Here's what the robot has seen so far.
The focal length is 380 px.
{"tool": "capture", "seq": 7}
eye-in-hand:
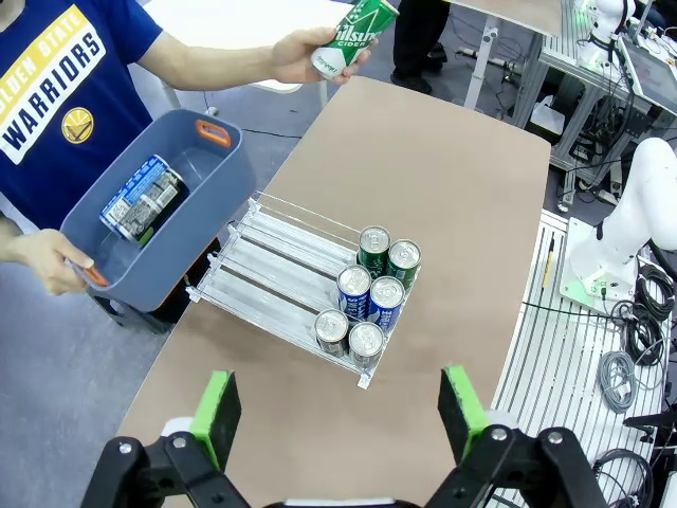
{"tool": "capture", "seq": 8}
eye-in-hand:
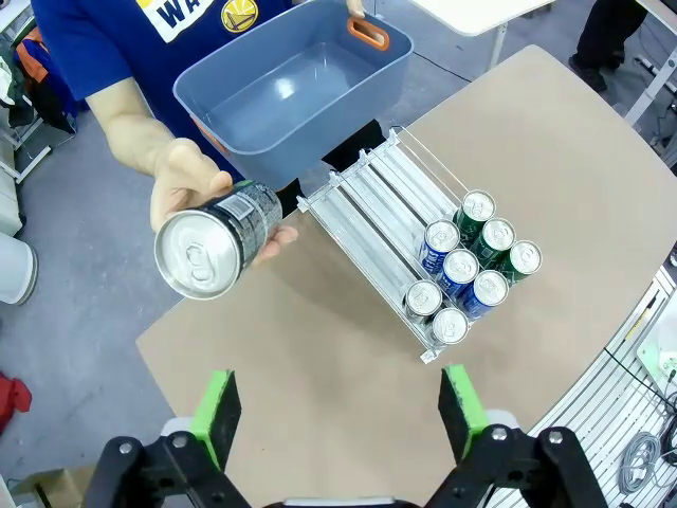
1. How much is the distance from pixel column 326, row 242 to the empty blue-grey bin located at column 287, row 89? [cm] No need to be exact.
29 centimetres.
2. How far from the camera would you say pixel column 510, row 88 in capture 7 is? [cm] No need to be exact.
234 centimetres.
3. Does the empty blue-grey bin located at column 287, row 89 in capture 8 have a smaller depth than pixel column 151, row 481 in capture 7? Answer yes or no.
No.
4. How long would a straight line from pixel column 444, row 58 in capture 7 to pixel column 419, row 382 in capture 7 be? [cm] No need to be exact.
244 centimetres.
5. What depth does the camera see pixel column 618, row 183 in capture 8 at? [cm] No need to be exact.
67 centimetres.
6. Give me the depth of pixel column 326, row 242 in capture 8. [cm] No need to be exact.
71 centimetres.
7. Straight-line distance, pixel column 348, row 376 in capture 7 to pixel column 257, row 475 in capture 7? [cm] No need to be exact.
24 centimetres.
